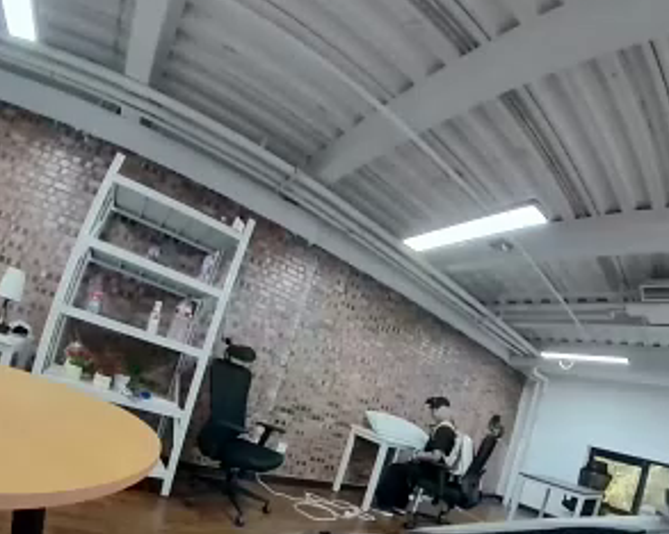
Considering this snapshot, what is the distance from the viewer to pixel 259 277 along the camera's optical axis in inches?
119.93

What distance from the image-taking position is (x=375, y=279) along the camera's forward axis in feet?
12.451

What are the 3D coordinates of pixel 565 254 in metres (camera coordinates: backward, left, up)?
(-2.680, -1.928, 0.192)

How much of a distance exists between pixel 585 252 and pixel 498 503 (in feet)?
14.346

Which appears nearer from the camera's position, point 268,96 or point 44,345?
point 44,345

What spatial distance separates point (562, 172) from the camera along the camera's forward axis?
2.372 meters

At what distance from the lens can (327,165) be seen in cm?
284.2

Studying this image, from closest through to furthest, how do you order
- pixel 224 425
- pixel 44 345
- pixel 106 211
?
pixel 44 345 → pixel 224 425 → pixel 106 211

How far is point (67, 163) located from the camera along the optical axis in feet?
7.578

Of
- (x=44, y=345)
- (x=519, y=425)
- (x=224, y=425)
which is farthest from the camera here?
(x=519, y=425)

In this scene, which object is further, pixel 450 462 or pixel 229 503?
pixel 450 462

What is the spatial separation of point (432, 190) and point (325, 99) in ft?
3.985

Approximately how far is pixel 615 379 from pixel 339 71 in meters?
5.356

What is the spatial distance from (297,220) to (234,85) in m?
1.298

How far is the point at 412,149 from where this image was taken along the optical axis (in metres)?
2.758

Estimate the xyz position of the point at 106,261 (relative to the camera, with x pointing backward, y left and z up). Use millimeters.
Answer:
(-2291, 1661, 117)

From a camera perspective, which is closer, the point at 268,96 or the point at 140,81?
the point at 140,81

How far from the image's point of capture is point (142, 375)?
2343 mm

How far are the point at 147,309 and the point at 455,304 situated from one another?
3.369 meters

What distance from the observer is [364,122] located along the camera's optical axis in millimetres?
2601

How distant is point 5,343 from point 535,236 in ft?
12.783

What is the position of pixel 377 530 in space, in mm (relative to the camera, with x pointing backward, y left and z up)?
(-2254, -387, -2123)

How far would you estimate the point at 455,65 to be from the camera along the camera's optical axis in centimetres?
193.7
